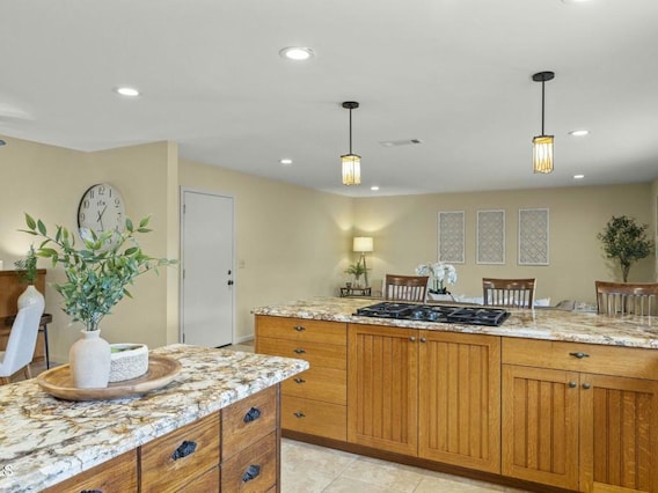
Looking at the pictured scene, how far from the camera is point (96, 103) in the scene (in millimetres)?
3301

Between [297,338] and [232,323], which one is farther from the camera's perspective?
[232,323]

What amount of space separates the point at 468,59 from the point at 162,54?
1645 millimetres

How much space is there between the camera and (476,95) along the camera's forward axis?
306 centimetres

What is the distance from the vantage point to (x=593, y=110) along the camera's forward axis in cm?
336

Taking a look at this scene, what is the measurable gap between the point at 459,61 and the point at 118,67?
1.92 meters

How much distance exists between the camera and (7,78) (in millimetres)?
2819

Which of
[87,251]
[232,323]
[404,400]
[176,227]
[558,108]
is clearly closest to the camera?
[87,251]

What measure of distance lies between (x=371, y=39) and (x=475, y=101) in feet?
4.02

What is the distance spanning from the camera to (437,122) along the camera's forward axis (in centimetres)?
372

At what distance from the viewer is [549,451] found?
237 cm

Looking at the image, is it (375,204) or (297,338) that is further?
(375,204)

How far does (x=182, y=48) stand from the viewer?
237 cm

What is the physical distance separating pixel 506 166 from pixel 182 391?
5.26 metres

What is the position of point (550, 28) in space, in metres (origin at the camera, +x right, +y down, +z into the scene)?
(1.03, -1.01, 2.12)

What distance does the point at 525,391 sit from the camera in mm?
2436

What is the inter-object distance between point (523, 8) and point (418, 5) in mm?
450

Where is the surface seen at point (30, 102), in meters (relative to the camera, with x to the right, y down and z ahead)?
(-2.13, -1.03, 3.30)

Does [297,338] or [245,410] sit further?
[297,338]

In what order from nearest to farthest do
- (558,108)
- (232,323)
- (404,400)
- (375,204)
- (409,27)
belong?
(409,27), (404,400), (558,108), (232,323), (375,204)

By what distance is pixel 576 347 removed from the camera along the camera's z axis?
231 centimetres

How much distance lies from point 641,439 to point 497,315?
915 mm

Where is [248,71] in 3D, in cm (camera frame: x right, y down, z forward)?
(-47, -102, 267)
